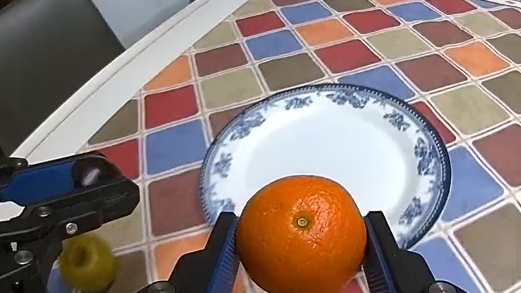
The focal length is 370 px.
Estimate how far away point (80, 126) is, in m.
0.413
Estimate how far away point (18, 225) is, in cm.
9.4
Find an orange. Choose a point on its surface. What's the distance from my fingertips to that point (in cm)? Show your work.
Where the fingertips would meet: at (303, 224), depth ≈ 12.9 cm
Orange: at (301, 238), depth ≈ 9.4 cm
Ahead = object depth - fingertip depth = 9.4 - 12.9 = -3.5 cm
Right of the fingertips ≈ -0.1 cm
Down from the fingertips ≈ -0.6 cm
Total distance = √(ahead² + right² + down²) = √((-3.5)² + (-0.1)² + (-0.6)²) = 3.6 cm
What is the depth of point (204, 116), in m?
0.399
